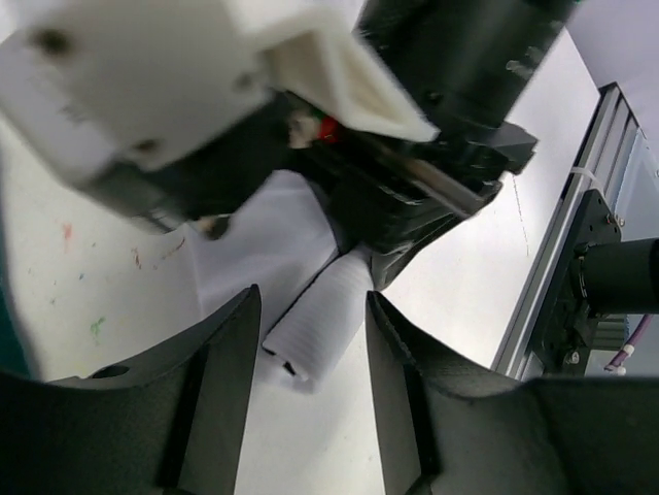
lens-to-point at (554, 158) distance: 0.392 m
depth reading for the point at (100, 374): 0.072 m
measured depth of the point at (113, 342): 0.161 m
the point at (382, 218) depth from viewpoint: 0.100 m
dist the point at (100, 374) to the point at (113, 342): 0.101 m
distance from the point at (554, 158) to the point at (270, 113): 0.408 m
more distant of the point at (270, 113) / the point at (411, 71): the point at (411, 71)
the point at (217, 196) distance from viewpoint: 0.067 m
